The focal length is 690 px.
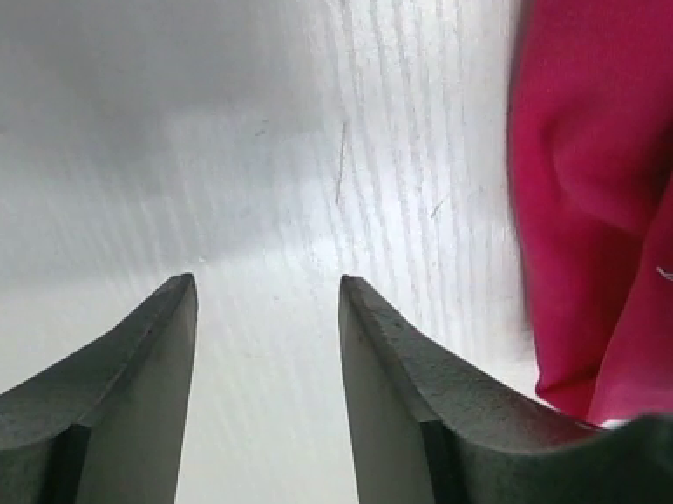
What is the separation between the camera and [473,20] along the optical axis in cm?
14.4

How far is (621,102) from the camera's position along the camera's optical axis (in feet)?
0.477

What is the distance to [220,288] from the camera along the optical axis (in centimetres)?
18.5

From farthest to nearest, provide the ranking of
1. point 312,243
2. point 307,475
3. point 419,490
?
point 307,475
point 312,243
point 419,490

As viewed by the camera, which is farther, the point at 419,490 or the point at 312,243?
the point at 312,243

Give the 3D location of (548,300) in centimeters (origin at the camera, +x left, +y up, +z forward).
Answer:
(-5.9, -1.3, 20.1)

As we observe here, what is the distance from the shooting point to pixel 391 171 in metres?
0.168

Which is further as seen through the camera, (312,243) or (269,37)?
(312,243)

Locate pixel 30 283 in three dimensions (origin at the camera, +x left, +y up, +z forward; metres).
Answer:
(0.079, -0.008, 0.171)

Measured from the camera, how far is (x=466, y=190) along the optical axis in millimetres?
177

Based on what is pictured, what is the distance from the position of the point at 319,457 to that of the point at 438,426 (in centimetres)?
19.1

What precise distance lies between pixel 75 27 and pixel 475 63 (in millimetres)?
85

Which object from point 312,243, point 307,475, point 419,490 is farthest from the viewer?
point 307,475

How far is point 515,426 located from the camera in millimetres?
73

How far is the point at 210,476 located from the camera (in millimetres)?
250

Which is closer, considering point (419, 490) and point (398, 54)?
point (419, 490)

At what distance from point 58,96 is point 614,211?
130 mm

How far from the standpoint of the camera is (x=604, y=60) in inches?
5.49

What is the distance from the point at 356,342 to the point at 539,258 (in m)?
0.087

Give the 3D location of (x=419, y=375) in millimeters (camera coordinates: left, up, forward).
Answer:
(-11, -16, 92)

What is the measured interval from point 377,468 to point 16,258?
11.1 cm

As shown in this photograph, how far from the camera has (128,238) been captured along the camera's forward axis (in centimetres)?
16.7

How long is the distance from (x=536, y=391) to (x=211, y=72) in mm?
155
